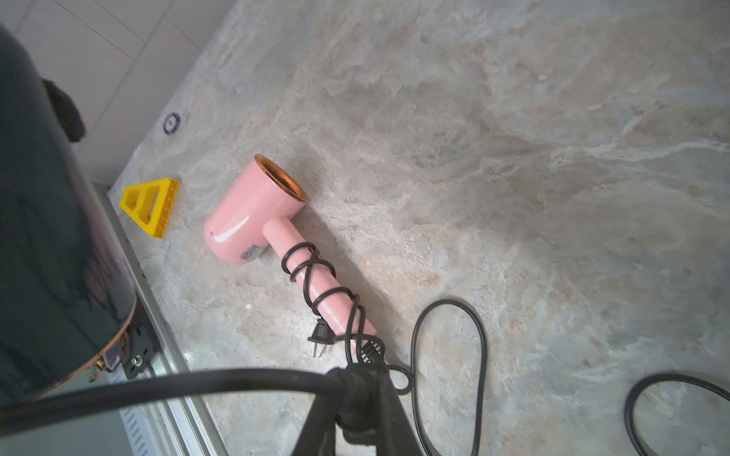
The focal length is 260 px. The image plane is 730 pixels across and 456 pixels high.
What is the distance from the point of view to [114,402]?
64 mm

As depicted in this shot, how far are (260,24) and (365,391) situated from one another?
0.560 meters

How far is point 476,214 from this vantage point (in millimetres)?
262

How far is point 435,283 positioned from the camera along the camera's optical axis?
26.5cm

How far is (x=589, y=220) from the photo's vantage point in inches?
8.94

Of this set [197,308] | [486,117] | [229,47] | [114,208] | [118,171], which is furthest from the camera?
[118,171]

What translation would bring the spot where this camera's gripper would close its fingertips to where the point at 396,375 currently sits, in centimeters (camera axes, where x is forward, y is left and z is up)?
(16.8, -4.3, -7.8)

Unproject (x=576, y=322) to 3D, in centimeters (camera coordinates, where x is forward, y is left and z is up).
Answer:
(21.8, -19.1, -6.4)

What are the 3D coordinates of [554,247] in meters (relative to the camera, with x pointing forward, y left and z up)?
(0.233, -0.183, -0.005)

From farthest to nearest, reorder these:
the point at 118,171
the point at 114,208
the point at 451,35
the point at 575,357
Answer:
1. the point at 118,171
2. the point at 114,208
3. the point at 451,35
4. the point at 575,357

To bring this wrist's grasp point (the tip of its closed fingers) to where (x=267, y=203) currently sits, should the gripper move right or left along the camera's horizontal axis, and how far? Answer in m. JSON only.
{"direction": "left", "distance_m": 0.097}

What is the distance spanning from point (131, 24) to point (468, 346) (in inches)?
28.34

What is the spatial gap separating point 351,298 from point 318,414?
0.640ft

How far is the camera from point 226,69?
45.5 centimetres

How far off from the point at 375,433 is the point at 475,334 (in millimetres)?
210

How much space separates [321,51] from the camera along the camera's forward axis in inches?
14.95

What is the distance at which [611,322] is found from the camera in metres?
0.210

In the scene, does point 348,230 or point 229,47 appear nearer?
point 348,230

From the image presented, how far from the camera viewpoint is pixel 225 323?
0.356 meters

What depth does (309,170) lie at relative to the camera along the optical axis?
35.0 centimetres

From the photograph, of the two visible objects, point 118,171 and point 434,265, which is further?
point 118,171

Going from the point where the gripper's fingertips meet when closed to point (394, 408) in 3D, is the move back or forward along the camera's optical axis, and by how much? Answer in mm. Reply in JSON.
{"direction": "back", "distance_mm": 21}

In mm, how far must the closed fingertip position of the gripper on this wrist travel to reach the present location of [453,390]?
193

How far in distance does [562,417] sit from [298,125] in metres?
0.418

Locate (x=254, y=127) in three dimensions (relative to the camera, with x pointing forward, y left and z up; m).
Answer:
(0.403, 0.156, 0.168)

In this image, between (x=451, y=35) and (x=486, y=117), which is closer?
(x=486, y=117)

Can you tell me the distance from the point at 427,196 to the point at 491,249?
3.25 inches
